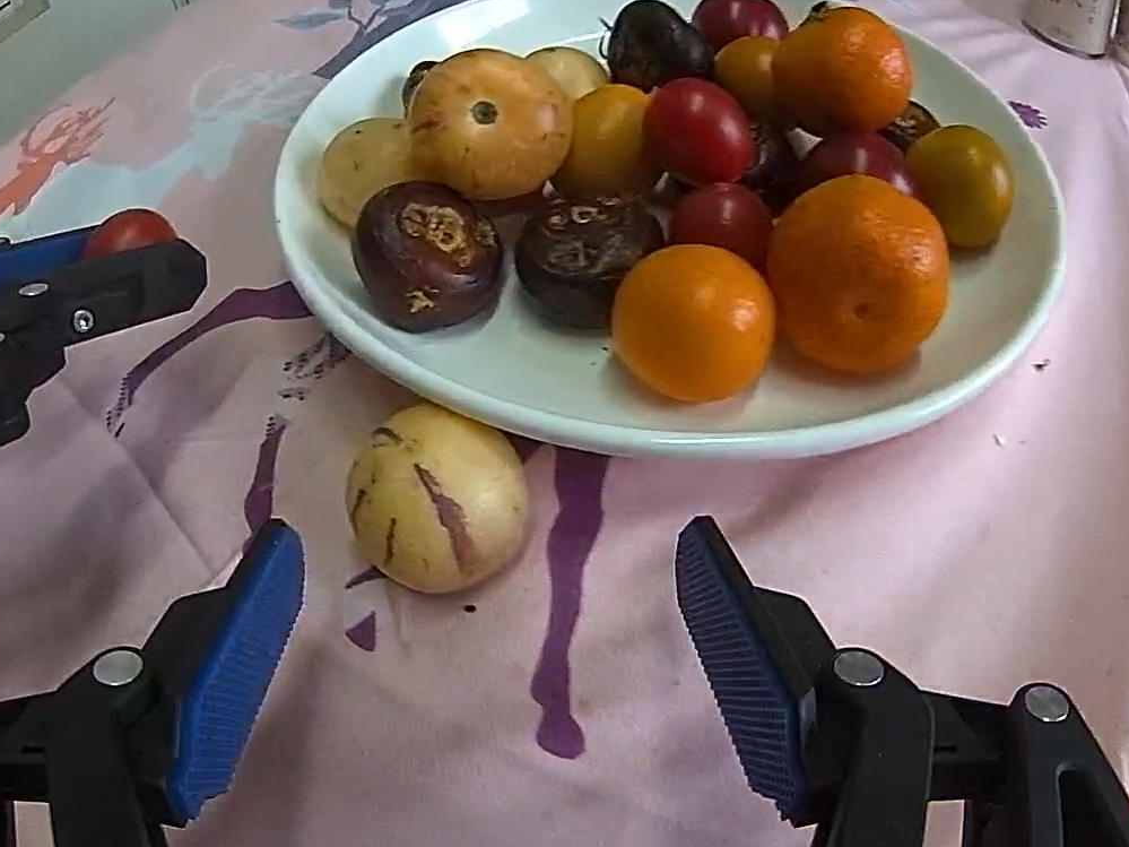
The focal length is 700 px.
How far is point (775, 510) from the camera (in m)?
0.148
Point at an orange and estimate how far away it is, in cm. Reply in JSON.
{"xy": [856, 268], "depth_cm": 13.8}
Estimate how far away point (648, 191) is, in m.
0.200
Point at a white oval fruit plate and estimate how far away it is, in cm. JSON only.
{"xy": [535, 380], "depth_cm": 17.4}
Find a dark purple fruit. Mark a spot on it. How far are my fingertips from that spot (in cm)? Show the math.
Where the fingertips would meet: pixel (499, 544), depth: about 12.9 cm
Dark purple fruit: pixel (422, 248), depth: about 17.4 cm
Ahead = object depth - fingertip depth = 17.4 - 12.9 = 4.5 cm
Right of the fingertips: about -1.9 cm
Down from the fingertips: about -6.3 cm
Total distance = sqrt(ahead^2 + right^2 + down^2) = sqrt(4.5^2 + (-1.9)^2 + (-6.3)^2) = 8.0 cm
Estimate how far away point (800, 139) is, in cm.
20.3
